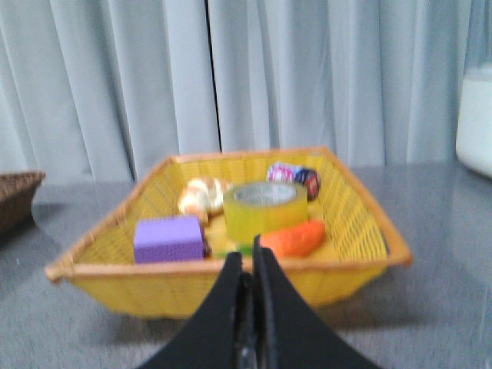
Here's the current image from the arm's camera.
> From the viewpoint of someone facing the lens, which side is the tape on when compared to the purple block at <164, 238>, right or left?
Left
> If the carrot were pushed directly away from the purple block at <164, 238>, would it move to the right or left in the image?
Right
